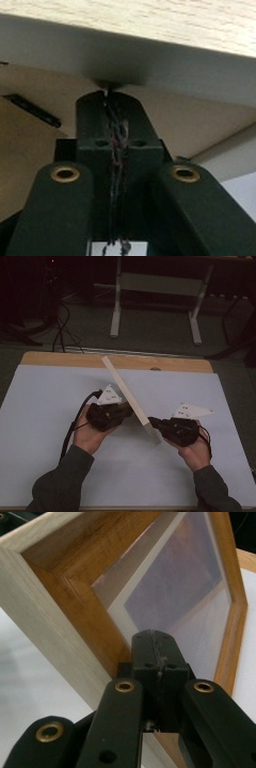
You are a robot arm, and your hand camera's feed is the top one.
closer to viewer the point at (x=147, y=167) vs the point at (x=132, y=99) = the point at (x=147, y=167)
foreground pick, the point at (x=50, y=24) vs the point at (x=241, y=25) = the point at (x=50, y=24)
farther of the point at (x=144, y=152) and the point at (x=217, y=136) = the point at (x=217, y=136)
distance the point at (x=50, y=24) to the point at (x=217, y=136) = 13.3 centimeters
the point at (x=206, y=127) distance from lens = 17.4 centimeters
